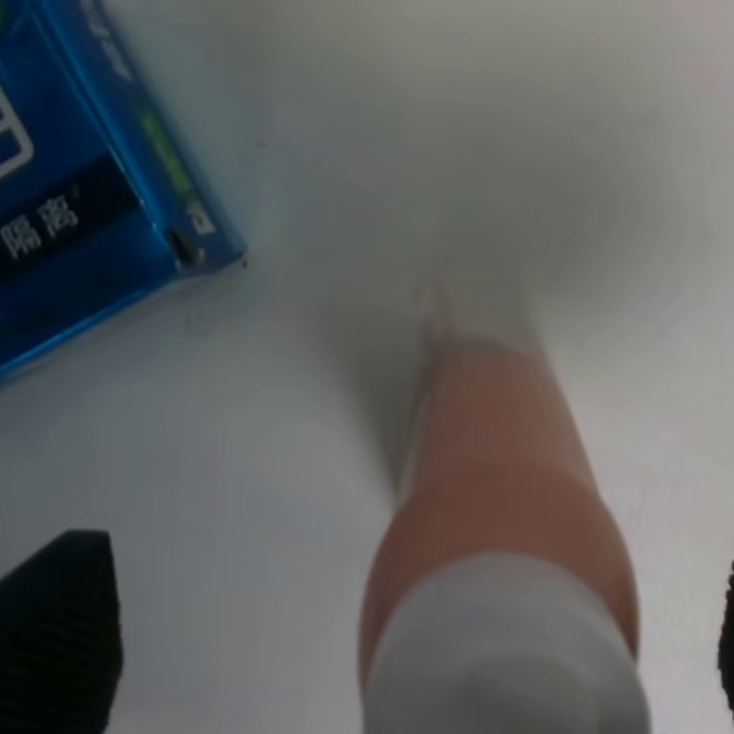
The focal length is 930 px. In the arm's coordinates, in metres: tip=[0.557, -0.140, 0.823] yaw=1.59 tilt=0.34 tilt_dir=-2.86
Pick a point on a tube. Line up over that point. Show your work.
Tube: pixel (502, 505)
Spot straight below the gripper: (424, 600)
Gap right in the image: about 0.009 m
Gap up in the image: about 0.016 m
Image right, in the arm's axes = (cos(yaw), sin(yaw)) = (cos(1.59), sin(1.59)) = (-0.019, 1.000)
Image up, in the arm's axes = (-sin(yaw), cos(yaw)) = (-1.000, -0.019)
Move = gap right * image right + gap up * image up = 0.009 * (-0.019, 1.000) + 0.016 * (-1.000, -0.019) = (-0.016, 0.009) m
Goal = tip + move = (0.557, -0.140) + (-0.016, 0.009) = (0.541, -0.131) m
Distance to move = sqrt((-0.016)^2 + 0.009^2) = 0.018 m
Already lined up (within 0.02 m)? 0.018 < 0.02, so yes
